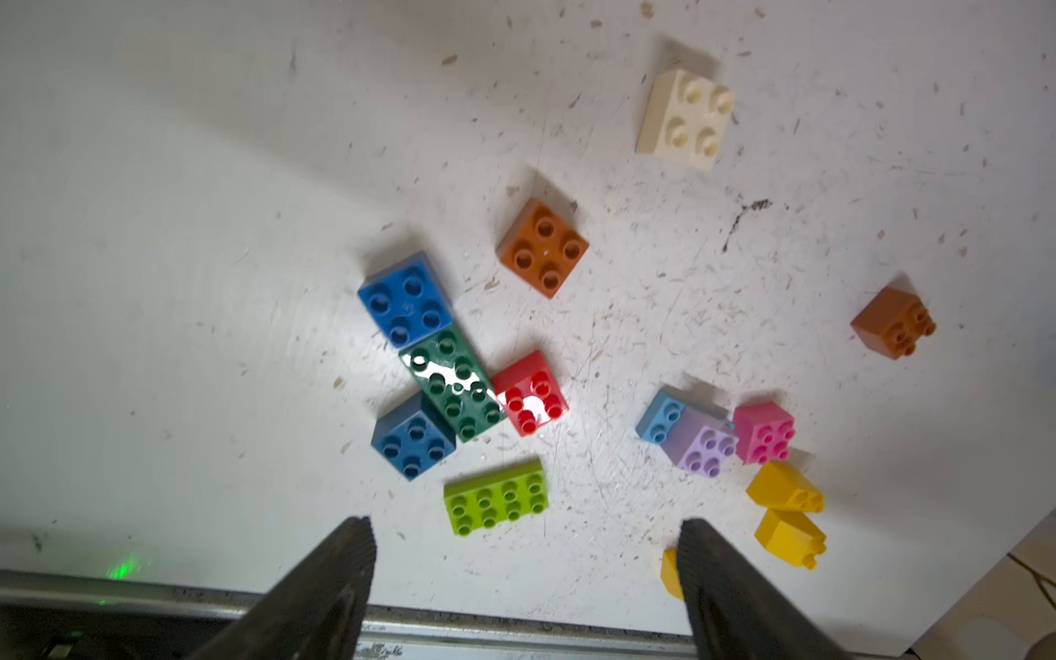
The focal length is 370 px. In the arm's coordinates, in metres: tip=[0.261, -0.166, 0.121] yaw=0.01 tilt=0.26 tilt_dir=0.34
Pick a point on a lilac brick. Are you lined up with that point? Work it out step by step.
Lilac brick: at (698, 445)
Where the gripper would land: (475, 351)
Offset right in the picture ≈ 0.128 m
Offset up in the picture ≈ -0.062 m
Picture right, in the arm's axes = (cos(yaw), sin(yaw)) = (cos(0.01), sin(0.01)) = (1.000, 0.010)
Picture up, in the arm's axes = (-sin(yaw), cos(yaw)) = (-0.010, 1.000)
Move = offset right * picture right + offset up * picture up = 0.128 * (1.000, 0.010) + (-0.062) * (-0.010, 1.000) = (0.129, -0.061) m
New position = tip + move = (0.261, -0.166) + (0.129, -0.061) = (0.390, -0.227) m
Distance to move = sqrt(0.129^2 + (-0.061)^2) = 0.143 m
Lined up (within 0.02 m)? 0.143 >= 0.02, so no
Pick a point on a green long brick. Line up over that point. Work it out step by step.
Green long brick: at (500, 496)
Where the gripper would land: (475, 351)
Offset right in the picture ≈ 0.011 m
Offset up in the picture ≈ -0.094 m
Picture right, in the arm's axes = (cos(yaw), sin(yaw)) = (cos(0.01), sin(0.01)) = (1.000, 0.010)
Picture up, in the arm's axes = (-sin(yaw), cos(yaw)) = (-0.010, 1.000)
Move = offset right * picture right + offset up * picture up = 0.011 * (1.000, 0.010) + (-0.094) * (-0.010, 1.000) = (0.012, -0.094) m
New position = tip + move = (0.261, -0.166) + (0.012, -0.094) = (0.273, -0.260) m
Distance to move = sqrt(0.012^2 + (-0.094)^2) = 0.095 m
Lined up to begin with (within 0.02 m)? 0.095 >= 0.02, so no
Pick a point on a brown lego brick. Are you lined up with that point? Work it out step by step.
Brown lego brick: at (892, 322)
Where the gripper would land: (475, 351)
Offset right in the picture ≈ 0.259 m
Offset up in the picture ≈ -0.001 m
Picture right, in the arm's axes = (cos(yaw), sin(yaw)) = (cos(0.01), sin(0.01)) = (1.000, 0.010)
Picture up, in the arm's axes = (-sin(yaw), cos(yaw)) = (-0.010, 1.000)
Move = offset right * picture right + offset up * picture up = 0.259 * (1.000, 0.010) + (-0.001) * (-0.010, 1.000) = (0.259, 0.002) m
New position = tip + move = (0.261, -0.166) + (0.259, 0.002) = (0.520, -0.164) m
Distance to move = sqrt(0.259^2 + 0.002^2) = 0.259 m
Lined up (within 0.02 m)? 0.259 >= 0.02, so no
